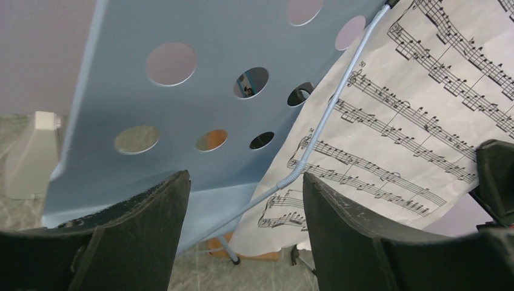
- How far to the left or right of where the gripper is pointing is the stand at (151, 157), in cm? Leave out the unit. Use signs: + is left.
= 4.9
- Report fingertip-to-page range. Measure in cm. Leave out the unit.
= 14.3
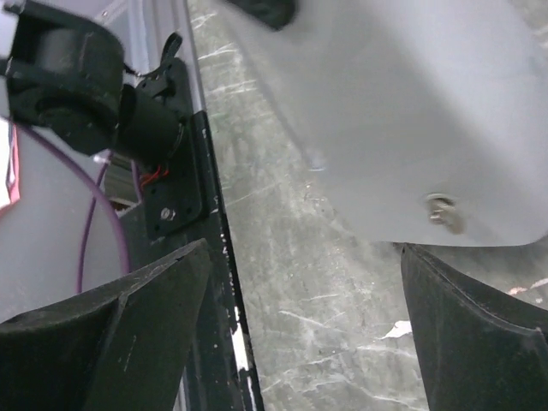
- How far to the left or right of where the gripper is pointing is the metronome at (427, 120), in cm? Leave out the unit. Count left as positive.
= -4.6
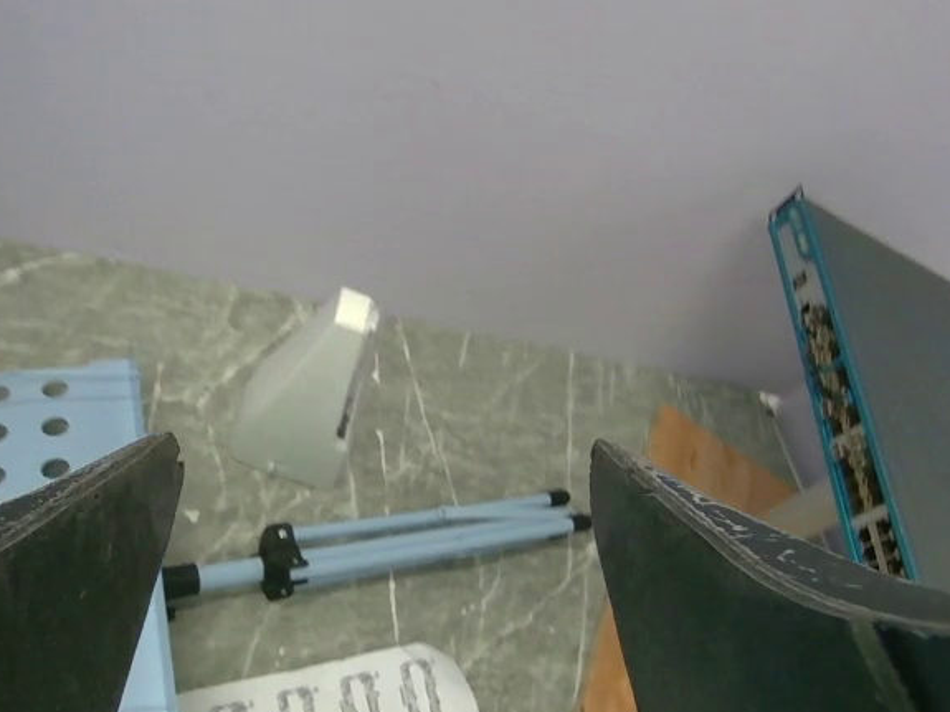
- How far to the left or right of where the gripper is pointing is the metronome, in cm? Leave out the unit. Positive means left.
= 8.2
